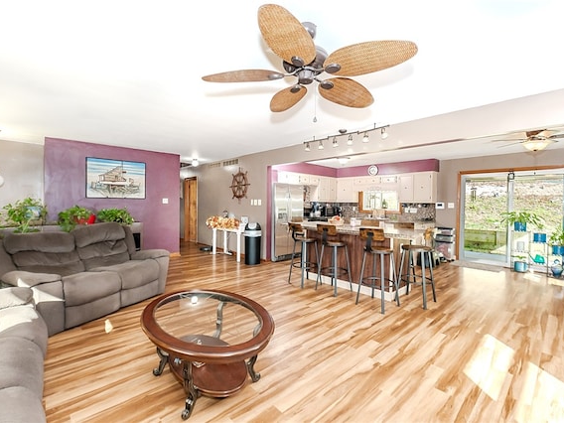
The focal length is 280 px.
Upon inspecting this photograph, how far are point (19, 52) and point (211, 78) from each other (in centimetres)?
165

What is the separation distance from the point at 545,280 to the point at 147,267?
21.4 feet

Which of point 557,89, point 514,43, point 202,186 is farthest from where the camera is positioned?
point 202,186

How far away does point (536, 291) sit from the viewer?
4157 millimetres

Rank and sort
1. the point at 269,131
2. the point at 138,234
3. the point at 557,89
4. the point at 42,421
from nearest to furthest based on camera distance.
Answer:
the point at 42,421 → the point at 557,89 → the point at 269,131 → the point at 138,234

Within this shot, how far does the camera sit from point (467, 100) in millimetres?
2935

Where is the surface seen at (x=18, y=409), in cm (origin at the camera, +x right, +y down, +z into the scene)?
(-115, 87, 126)

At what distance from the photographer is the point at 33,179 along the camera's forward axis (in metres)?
6.26

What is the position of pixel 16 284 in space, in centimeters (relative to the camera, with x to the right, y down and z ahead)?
(-249, 69, 271)

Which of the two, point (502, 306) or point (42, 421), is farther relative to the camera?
point (502, 306)

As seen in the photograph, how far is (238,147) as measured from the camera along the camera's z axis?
18.9 feet

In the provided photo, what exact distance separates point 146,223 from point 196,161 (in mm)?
1934

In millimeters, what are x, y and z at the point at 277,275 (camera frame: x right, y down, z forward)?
(-74, 1172, 5088)

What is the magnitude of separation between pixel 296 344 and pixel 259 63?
8.28 feet

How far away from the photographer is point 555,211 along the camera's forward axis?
5.24m

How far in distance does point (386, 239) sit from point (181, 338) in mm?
2850

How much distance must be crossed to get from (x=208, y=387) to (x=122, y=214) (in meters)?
4.33

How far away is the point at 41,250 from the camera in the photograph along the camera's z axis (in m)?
3.38

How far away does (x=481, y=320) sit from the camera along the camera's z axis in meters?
3.15

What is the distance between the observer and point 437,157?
6178mm

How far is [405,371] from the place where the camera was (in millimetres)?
2197

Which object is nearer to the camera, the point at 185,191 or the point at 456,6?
the point at 456,6

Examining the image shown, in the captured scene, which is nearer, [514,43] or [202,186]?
[514,43]
